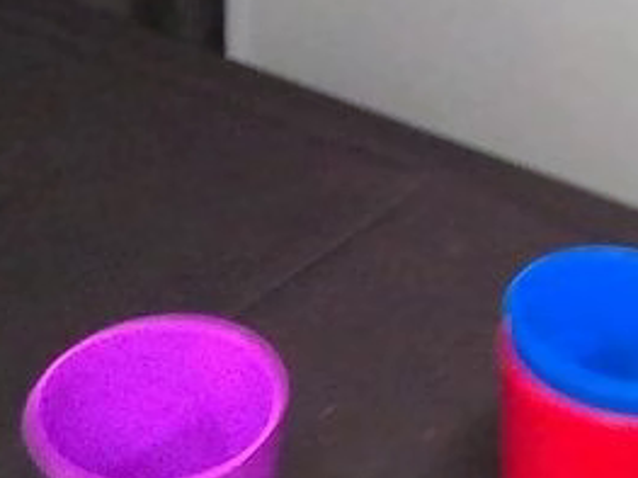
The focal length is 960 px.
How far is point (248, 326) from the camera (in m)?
0.396
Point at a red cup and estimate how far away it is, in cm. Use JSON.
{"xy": [578, 462], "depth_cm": 25.4}
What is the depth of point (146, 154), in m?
0.515
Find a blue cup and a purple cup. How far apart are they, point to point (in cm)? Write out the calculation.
Blue cup: pixel (622, 328), depth ≈ 29.7 cm
Purple cup: pixel (158, 413), depth ≈ 28.0 cm
Gap across the image ≈ 14.2 cm
Depth gap = 29.7 − 28.0 = 1.7 cm
Straight-line distance = √(gap across the image² + depth gap²) = √(14.2² + 1.7²) = 14.3 cm
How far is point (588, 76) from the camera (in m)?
0.796
